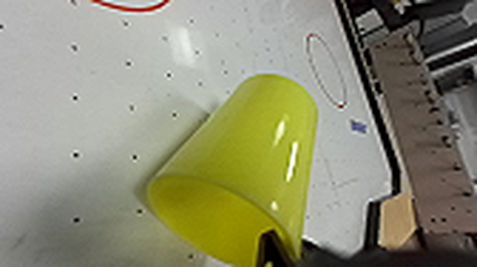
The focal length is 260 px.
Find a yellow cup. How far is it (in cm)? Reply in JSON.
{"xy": [239, 177], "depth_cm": 11.0}
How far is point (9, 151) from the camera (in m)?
0.09
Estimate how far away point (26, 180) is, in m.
0.09
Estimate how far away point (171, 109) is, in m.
0.15
